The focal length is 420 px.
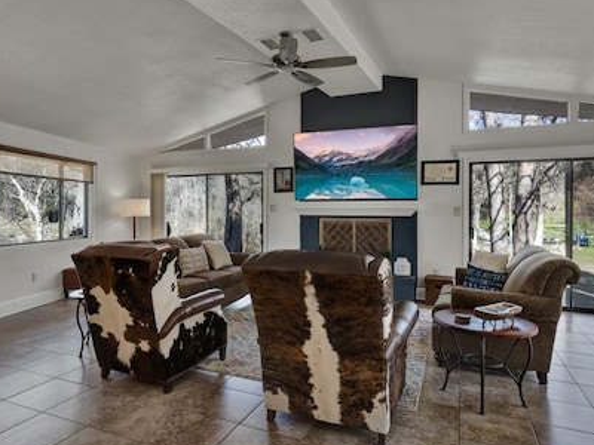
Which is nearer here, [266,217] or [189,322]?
[189,322]

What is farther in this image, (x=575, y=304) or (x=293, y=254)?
(x=575, y=304)

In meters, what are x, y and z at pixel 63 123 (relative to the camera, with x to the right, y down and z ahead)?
(-3.25, -1.37, 5.56)

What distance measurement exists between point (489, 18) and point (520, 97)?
2727 millimetres

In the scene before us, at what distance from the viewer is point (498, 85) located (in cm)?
576

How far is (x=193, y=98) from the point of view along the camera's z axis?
588cm

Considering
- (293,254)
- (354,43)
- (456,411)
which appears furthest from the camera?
(354,43)

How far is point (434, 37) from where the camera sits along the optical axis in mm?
4310

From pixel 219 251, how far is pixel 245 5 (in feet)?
12.3

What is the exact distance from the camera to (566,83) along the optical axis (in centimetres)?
502

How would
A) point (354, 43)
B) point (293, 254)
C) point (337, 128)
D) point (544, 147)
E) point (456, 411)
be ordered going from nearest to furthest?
point (293, 254), point (456, 411), point (354, 43), point (544, 147), point (337, 128)

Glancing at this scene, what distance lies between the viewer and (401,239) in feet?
21.1

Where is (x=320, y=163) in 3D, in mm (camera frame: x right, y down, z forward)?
(356, -964, 6819)

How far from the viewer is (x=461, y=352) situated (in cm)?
353

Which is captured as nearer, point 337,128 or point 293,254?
point 293,254

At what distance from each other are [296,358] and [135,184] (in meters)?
6.25

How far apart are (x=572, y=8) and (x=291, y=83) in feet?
12.7

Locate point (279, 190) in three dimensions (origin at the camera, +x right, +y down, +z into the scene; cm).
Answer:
(-31, -56, 715)

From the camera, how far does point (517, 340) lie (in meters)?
3.40

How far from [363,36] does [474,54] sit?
1.20 m

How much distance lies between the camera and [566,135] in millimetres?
5655

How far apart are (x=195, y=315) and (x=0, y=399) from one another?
1.51 metres

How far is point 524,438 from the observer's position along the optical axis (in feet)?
8.64
